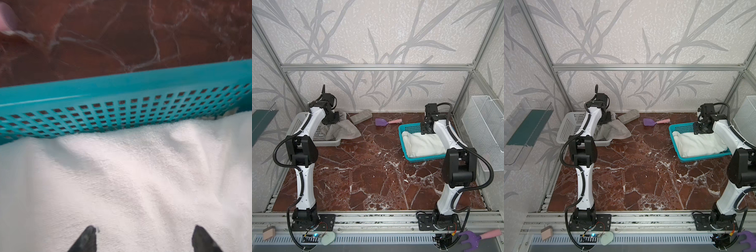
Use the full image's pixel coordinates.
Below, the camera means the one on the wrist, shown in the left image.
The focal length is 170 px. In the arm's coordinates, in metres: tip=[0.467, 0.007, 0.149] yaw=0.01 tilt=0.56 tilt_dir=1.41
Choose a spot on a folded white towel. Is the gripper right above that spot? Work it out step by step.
Folded white towel: pixel (142, 180)
Where the gripper would land: (131, 192)
Gap right in the picture ~ 0.011 m
Gap up in the picture ~ 0.011 m
Picture right, in the arm's axes = (cos(yaw), sin(yaw)) = (cos(0.01), sin(0.01)) = (1.000, 0.010)
Picture up, in the arm's axes = (-sin(yaw), cos(yaw)) = (-0.010, 1.000)
Move = gap right * picture right + gap up * picture up = 0.011 * (1.000, 0.010) + 0.011 * (-0.010, 1.000) = (0.011, 0.011) m
New position = tip + move = (0.467, 0.007) + (0.011, 0.011) = (0.478, 0.018) m
Length of the move = sqrt(0.011**2 + 0.011**2) = 0.016 m
Lined up (within 0.02 m)? 0.016 < 0.02, so yes
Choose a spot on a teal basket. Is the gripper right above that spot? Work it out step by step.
Teal basket: pixel (88, 92)
Where the gripper would land: (131, 192)
Gap right in the picture ~ -0.036 m
Gap up in the picture ~ 0.082 m
Picture right, in the arm's axes = (cos(yaw), sin(yaw)) = (cos(0.01), sin(0.01)) = (1.000, 0.010)
Picture up, in the arm's axes = (-sin(yaw), cos(yaw)) = (-0.010, 1.000)
Move = gap right * picture right + gap up * picture up = -0.036 * (1.000, 0.010) + 0.082 * (-0.010, 1.000) = (-0.037, 0.082) m
New position = tip + move = (0.467, 0.007) + (-0.037, 0.082) = (0.430, 0.089) m
Length of the move = sqrt((-0.037)**2 + 0.082**2) = 0.090 m
Lined up (within 0.02 m)? 0.090 >= 0.02, so no
